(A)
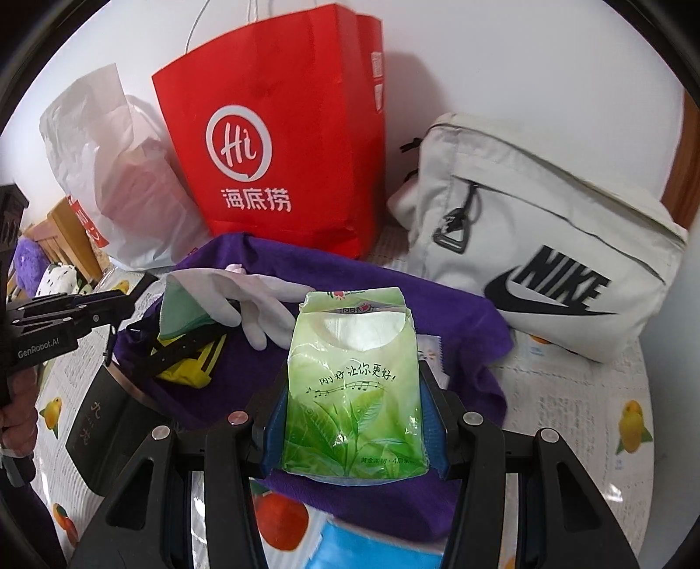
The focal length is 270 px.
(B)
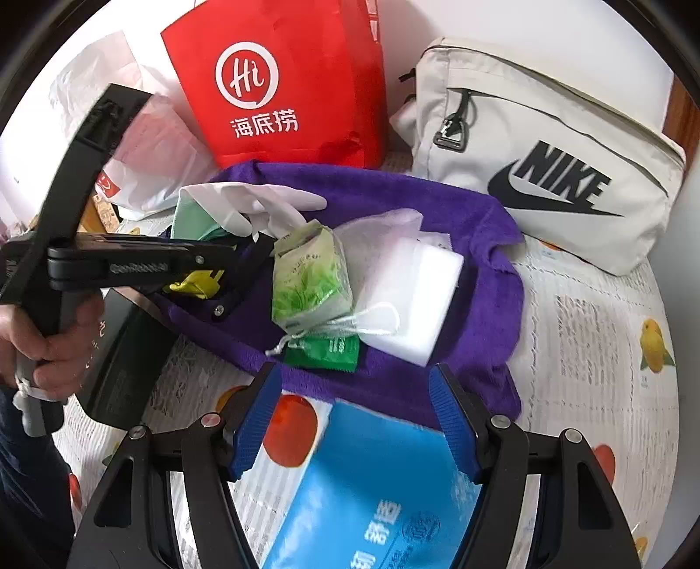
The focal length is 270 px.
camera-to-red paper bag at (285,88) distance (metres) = 0.201
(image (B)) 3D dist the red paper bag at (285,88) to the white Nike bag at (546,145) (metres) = 0.249
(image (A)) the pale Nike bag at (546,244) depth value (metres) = 0.179
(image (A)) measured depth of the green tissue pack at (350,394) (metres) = 0.096
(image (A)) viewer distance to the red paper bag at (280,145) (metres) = 0.203
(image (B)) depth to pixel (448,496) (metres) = 0.088
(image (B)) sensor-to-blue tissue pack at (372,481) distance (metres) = 0.097
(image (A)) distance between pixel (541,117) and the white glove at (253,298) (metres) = 0.390
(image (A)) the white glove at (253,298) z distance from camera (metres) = 0.231
